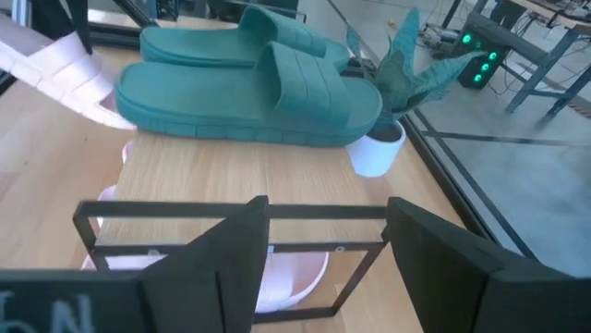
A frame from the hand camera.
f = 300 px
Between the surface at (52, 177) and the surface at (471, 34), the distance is 364.8 centimeters.
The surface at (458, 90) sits 303.1 centimeters from the camera.
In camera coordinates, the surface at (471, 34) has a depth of 302.7 centimeters.
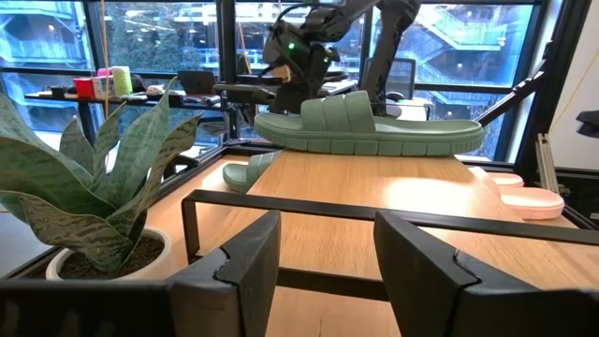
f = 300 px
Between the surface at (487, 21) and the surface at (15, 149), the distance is 354.4 centimeters.
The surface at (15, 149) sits 17.6 centimeters from the camera.
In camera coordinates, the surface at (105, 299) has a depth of 3.5 centimeters.
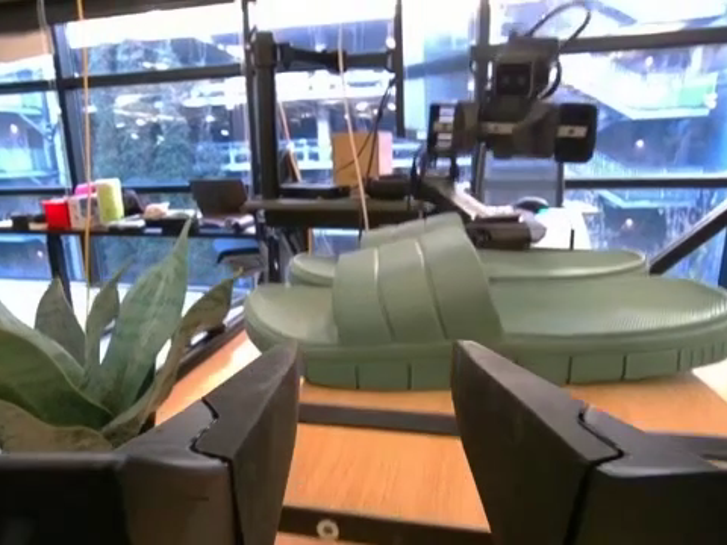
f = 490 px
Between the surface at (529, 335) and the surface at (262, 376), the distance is 18.2 centimeters.
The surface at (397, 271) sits 24.7 centimeters from the camera.
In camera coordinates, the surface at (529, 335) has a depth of 23.8 centimeters.
